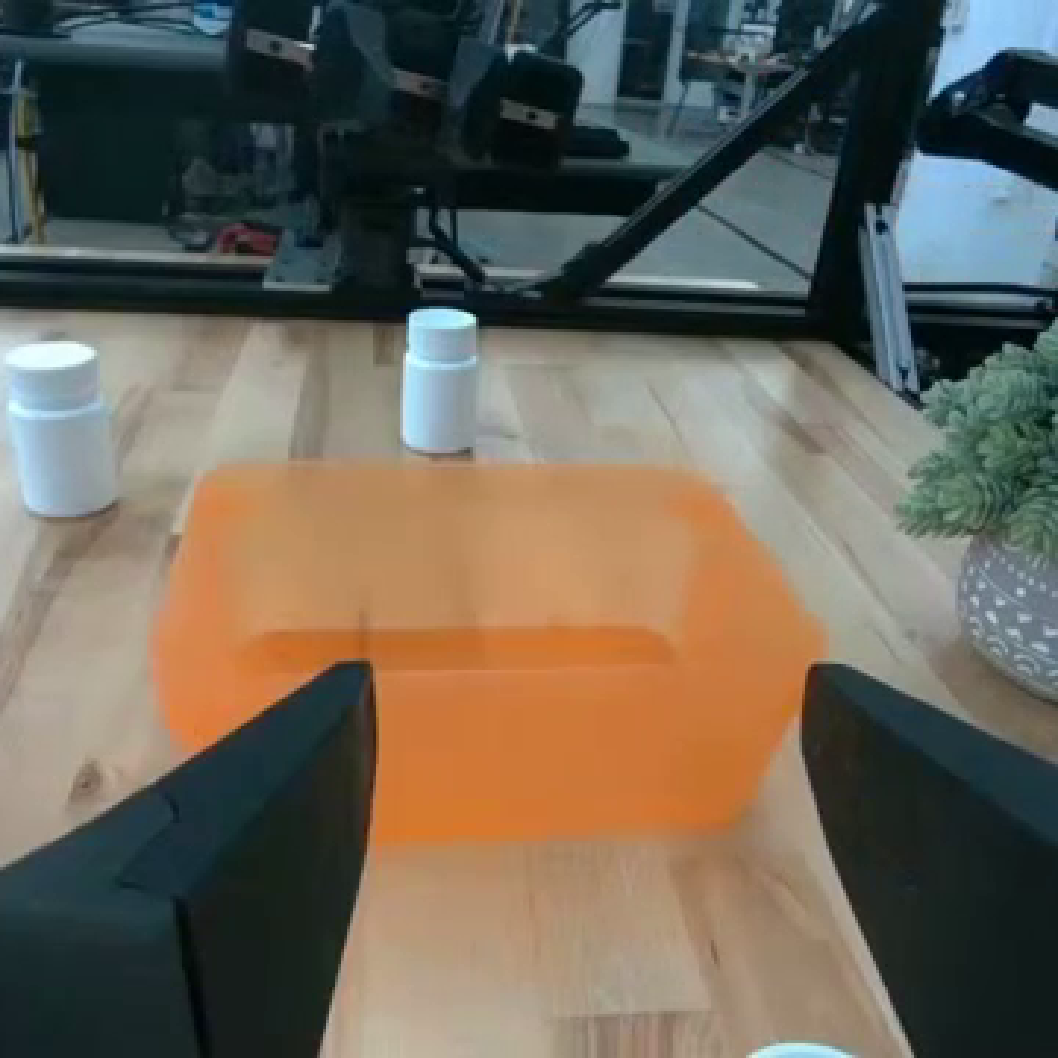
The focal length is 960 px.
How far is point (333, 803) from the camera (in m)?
0.085
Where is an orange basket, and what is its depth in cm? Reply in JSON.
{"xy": [562, 601], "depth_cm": 37.7}
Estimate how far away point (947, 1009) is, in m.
0.078
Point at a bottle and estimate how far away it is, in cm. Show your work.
Location: (60, 409)
Opposite edges: (47, 342), (72, 516)
Apparent size = sqrt((72 - 47)^2 + (516 - 342)^2) = 176 px
Physical size ≈ 7.8 cm
Distance = focal length * physical size / apparent size = 960 * 7.8 / 176 = 42.5 cm
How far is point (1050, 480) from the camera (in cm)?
33.1
